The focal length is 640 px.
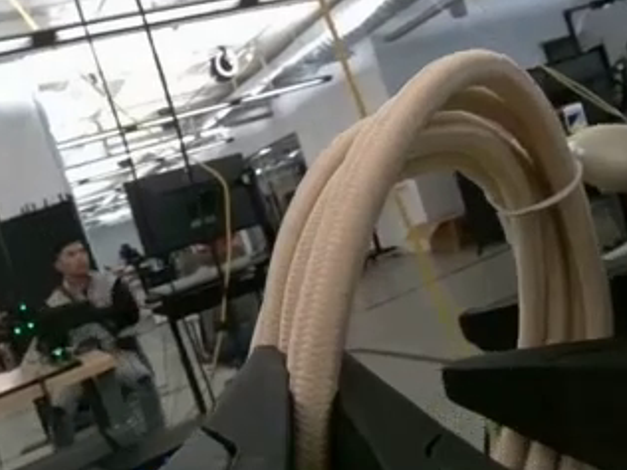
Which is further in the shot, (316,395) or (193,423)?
(193,423)

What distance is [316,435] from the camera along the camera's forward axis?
0.277 feet

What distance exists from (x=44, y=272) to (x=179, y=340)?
0.72m

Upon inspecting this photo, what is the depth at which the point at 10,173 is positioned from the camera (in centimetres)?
371.5

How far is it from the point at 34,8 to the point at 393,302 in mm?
3318

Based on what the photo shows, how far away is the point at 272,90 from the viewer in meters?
5.11

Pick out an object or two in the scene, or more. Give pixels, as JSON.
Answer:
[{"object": "strands", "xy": [316, 272]}]

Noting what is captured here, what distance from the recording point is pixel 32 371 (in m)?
2.34

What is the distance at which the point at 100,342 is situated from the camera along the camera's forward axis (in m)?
2.63

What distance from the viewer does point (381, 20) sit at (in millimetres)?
5266

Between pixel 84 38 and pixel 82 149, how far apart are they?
0.71 m

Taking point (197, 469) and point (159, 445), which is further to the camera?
point (159, 445)

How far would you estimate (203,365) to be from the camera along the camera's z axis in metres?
3.12

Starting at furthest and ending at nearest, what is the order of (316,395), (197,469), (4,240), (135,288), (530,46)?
1. (530,46)
2. (135,288)
3. (4,240)
4. (316,395)
5. (197,469)

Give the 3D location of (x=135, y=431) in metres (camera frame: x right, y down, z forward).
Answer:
(-0.707, 0.781, 2.464)

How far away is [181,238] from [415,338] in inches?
76.89

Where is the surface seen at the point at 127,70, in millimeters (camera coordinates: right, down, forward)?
(-1240, -1097, 4201)

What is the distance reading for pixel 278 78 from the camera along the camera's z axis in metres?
5.09
